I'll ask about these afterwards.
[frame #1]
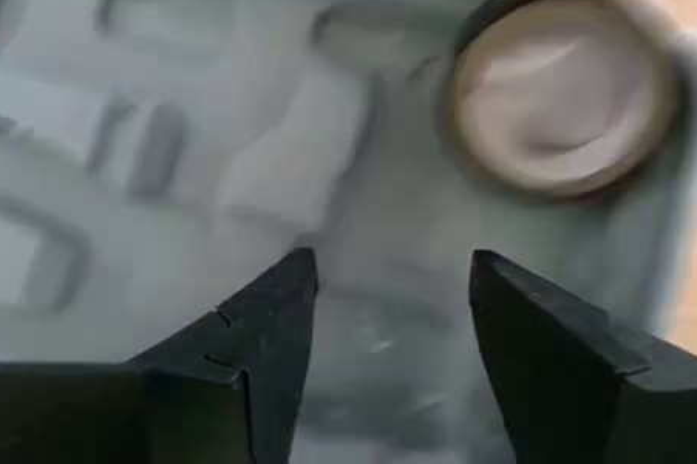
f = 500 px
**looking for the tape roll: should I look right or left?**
Right

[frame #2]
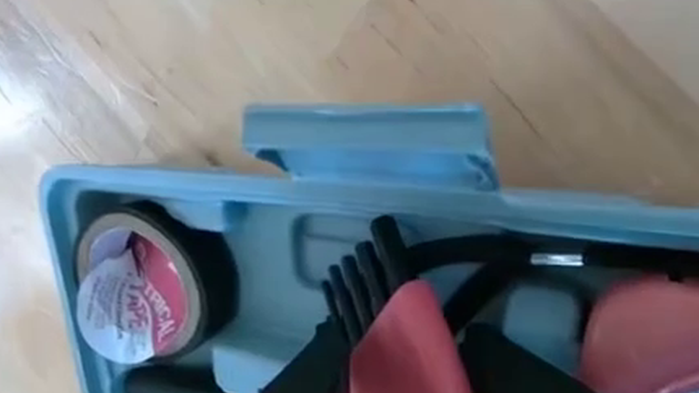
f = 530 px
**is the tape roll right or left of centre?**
Left

